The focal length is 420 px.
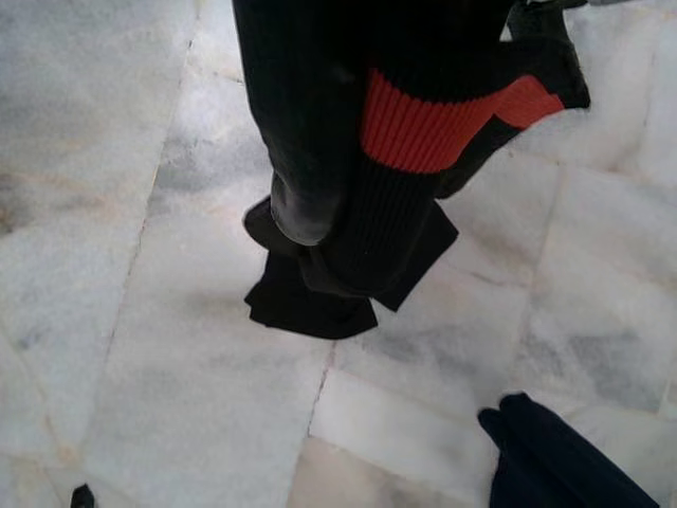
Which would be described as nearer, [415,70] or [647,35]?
[415,70]

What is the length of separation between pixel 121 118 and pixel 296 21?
61.6 centimetres

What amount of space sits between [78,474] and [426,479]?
0.503m

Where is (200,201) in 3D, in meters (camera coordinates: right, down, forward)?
(-0.193, -0.085, 0.599)

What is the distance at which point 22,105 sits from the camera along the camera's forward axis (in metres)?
0.579

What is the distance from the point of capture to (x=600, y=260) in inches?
25.22

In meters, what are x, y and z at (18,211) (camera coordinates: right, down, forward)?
(-0.440, -0.070, 0.581)

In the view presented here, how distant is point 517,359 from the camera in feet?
2.082

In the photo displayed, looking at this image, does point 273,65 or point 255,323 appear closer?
point 273,65

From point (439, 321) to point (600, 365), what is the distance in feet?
0.880

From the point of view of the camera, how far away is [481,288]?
2.056ft

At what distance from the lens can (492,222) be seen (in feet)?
2.056

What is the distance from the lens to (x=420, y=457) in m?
0.630

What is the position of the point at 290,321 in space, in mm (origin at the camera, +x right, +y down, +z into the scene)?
(-67, 85, 610)

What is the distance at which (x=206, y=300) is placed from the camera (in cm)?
60.2

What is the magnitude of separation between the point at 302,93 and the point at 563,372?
69.5 centimetres

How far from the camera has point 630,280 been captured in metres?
0.646

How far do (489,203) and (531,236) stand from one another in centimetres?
8.2

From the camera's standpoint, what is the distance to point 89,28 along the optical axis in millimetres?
580

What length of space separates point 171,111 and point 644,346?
0.794 m
